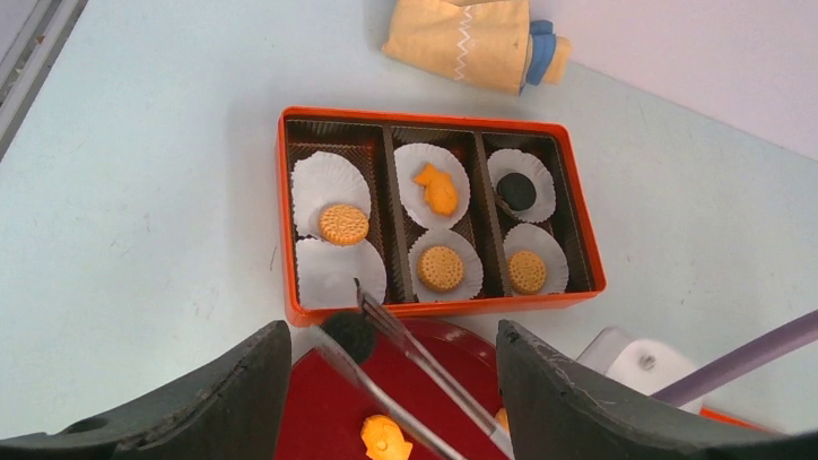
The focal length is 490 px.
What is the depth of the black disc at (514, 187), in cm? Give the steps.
True size: about 4.5 cm
Opposite edges: (504, 177), (532, 205)
Apparent size = sqrt((532 - 504)^2 + (205 - 177)^2) = 40 px
Depth = focal length * true size / apparent size = 490 * 4.5 / 40 = 55.1 cm
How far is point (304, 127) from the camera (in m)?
0.478
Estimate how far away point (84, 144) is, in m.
0.441
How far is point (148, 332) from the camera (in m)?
0.412
